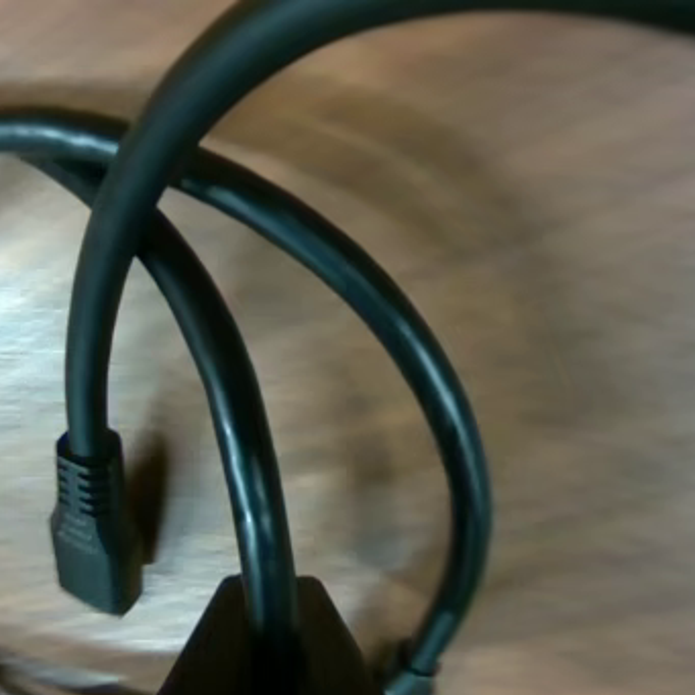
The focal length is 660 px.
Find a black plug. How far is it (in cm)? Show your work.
Position in the image: (92, 528)
Opposite edges: (51, 526), (132, 523)
Size in pixels = sqrt((132 - 51)^2 + (526 - 523)^2) = 81 px
Actual size ≈ 1.3 cm
Distance = focal length * actual size / size in pixels = 660 * 1.3 / 81 = 10.6 cm
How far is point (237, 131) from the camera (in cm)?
9.9
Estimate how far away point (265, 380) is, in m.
0.109
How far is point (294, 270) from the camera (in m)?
0.103
